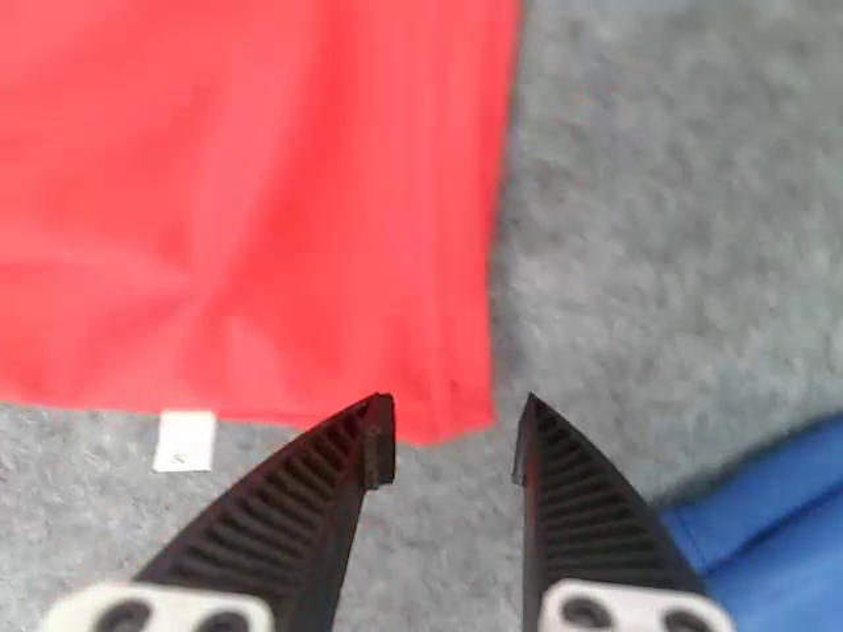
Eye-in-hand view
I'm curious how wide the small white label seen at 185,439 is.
1.8 cm

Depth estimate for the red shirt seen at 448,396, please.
18.0 cm

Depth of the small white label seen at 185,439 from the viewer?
18.8 cm

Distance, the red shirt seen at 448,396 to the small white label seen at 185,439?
8.5 cm

